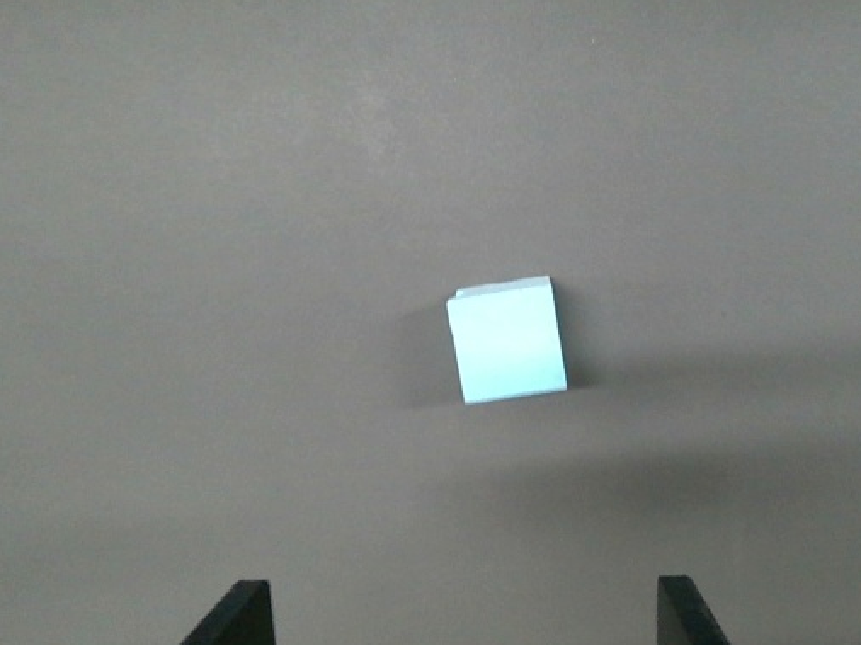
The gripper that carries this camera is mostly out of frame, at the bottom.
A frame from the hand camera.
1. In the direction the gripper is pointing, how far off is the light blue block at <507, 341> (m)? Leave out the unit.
0.205
